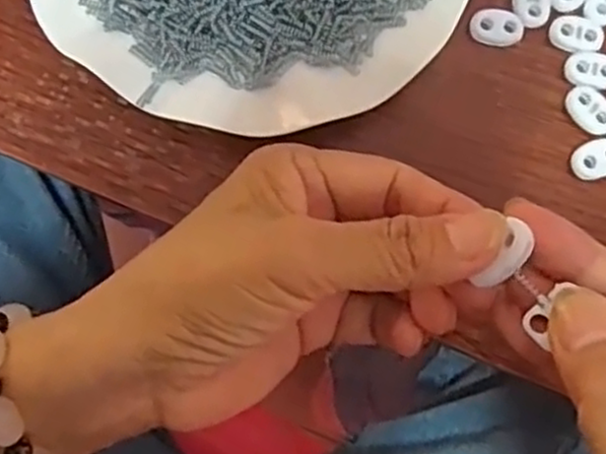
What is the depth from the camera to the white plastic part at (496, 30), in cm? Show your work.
Edges: (468, 28), (524, 28)
Actual size across the line of sight ≈ 2.4 cm
Size in pixels = 524 - 468 = 56 px
Focal length ≈ 740 px
Depth = focal length * actual size / size in pixels = 740 * 2.4 / 56 = 31.7 cm
